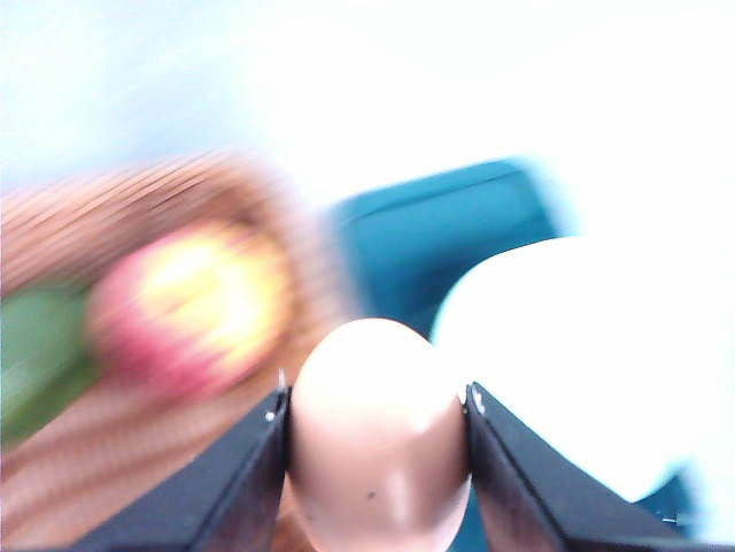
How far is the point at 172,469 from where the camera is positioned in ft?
0.846

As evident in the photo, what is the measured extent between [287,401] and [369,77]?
0.316 meters

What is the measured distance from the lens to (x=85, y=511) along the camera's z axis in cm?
24.4

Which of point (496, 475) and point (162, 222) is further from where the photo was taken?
point (162, 222)

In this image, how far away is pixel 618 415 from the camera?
0.294 m

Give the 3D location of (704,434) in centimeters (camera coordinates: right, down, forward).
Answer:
(21.3, 10.5, 34.7)

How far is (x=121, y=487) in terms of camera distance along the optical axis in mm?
250

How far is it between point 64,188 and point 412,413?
8.27 inches

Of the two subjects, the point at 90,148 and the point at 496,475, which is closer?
the point at 496,475

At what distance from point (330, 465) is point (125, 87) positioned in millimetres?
313

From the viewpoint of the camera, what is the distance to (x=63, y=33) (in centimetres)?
33.4

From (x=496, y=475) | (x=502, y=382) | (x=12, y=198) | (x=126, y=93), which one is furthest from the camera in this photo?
(x=126, y=93)

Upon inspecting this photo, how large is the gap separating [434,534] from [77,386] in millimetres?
199

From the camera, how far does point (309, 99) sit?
36.3cm

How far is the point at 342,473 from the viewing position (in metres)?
0.107

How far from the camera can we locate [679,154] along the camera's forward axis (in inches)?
16.91

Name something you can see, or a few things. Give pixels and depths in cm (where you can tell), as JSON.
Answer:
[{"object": "bowl", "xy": [574, 346]}, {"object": "egg", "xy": [378, 435], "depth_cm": 10.6}]

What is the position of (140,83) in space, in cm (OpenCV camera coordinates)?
(-15.5, -12.3, 33.6)
